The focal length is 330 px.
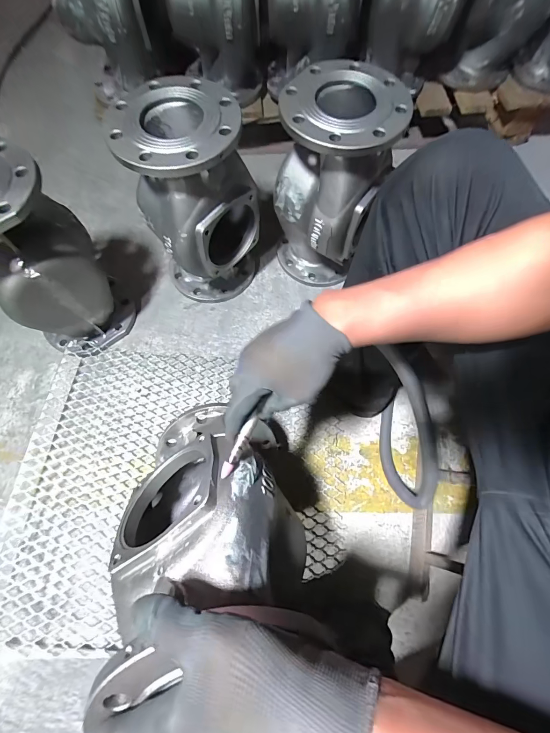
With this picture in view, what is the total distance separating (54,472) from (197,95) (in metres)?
0.708

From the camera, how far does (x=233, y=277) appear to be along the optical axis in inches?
32.11

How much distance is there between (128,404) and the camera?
71.4cm

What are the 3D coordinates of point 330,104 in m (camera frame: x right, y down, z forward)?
(0.095, -0.447, 0.564)

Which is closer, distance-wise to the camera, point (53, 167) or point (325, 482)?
point (325, 482)

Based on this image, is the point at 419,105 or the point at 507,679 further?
the point at 419,105

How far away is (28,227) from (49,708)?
2.586 ft

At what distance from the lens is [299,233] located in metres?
0.764

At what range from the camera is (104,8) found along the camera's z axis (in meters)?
0.638

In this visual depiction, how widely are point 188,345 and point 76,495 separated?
0.374 metres

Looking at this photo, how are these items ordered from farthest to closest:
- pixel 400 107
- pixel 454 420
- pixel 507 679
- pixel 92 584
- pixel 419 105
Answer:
pixel 419 105, pixel 454 420, pixel 92 584, pixel 400 107, pixel 507 679

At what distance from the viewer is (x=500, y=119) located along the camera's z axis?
942 mm

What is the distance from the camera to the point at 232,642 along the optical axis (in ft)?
0.701

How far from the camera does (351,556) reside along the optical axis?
0.624m

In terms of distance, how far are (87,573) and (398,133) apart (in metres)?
0.899

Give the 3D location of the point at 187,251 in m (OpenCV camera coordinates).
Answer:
(-0.165, -0.216, 0.621)

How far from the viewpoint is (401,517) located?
650mm

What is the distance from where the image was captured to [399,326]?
0.975ft

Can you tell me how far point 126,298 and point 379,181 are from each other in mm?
614

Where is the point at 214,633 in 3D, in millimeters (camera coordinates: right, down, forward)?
(-39, 175, 217)

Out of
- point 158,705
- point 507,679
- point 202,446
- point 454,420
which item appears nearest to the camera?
point 158,705

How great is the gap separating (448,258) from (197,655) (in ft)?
1.180
